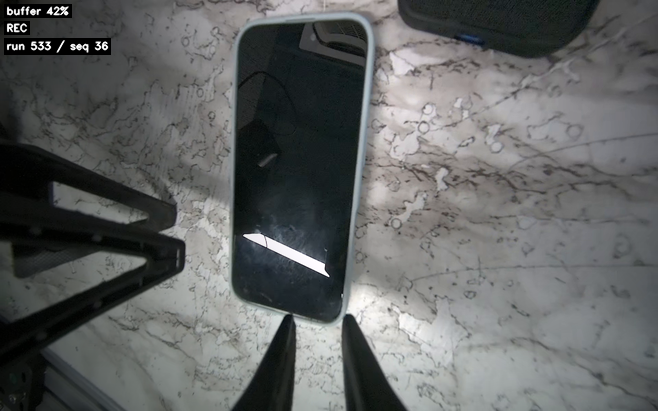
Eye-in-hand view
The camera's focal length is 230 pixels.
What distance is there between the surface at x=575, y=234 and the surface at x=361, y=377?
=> 11.4 cm or so.
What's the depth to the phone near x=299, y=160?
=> Depth: 12.6 cm.
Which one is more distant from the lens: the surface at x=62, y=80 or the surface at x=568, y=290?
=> The surface at x=62, y=80 is further.
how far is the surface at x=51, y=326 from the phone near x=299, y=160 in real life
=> roughly 11.5 cm
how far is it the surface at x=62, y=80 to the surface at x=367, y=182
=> About 24.4 cm apart.
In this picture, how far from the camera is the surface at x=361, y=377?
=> Its depth is about 6.2 cm.
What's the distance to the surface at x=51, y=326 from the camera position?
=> About 8.3 cm.
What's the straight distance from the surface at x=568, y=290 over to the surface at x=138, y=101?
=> They're about 26.6 cm apart.
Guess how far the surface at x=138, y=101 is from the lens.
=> That's 16.0 cm.
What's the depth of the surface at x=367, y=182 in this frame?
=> 12.5 cm.
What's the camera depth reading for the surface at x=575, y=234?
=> The depth is 10.2 cm.
